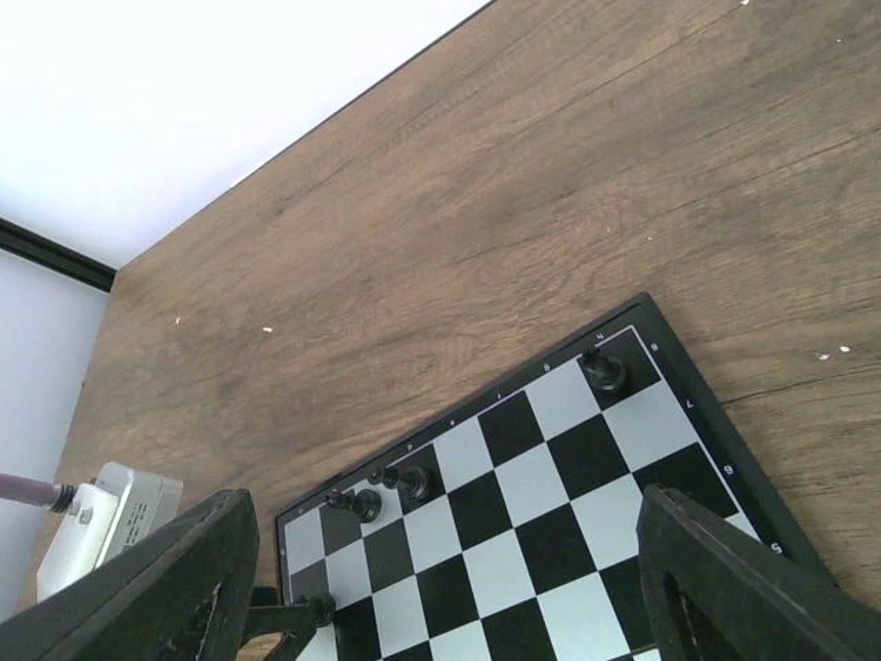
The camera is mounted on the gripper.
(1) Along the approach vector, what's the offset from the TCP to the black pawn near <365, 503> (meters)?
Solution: 0.166
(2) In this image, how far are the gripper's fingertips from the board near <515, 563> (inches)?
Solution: 7.1
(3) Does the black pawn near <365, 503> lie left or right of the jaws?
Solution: left
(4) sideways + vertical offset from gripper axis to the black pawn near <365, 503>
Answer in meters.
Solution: left 0.046 and down 0.150
